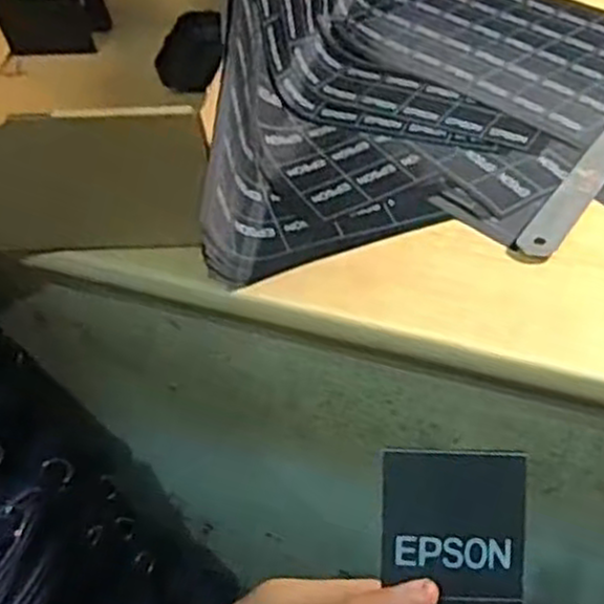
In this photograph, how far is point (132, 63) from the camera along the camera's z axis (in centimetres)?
78.7

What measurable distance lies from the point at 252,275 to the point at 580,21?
46.2 cm

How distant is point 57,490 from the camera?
2.211ft

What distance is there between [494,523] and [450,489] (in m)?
0.015

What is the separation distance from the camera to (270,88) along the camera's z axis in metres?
0.681

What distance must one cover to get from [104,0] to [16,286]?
12.14 inches

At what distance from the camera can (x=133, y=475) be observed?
0.875 metres

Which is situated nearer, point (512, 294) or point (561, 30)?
point (512, 294)

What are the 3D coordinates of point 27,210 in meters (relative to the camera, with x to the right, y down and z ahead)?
(-0.233, -0.071, 0.758)

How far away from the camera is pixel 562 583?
0.702 metres

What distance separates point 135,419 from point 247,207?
12.30 inches

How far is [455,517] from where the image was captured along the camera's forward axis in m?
0.203

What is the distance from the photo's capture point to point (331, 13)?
31.66 inches

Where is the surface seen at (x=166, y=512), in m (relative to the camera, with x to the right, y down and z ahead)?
(-0.151, 0.240, 0.882)

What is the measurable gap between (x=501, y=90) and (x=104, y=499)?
0.528 metres

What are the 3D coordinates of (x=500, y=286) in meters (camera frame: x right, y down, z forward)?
(0.134, -0.009, 0.517)

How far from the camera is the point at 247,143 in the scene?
62.6 centimetres

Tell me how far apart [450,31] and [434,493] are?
2.191 ft

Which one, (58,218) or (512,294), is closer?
(512,294)

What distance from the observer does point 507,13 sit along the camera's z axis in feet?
2.682
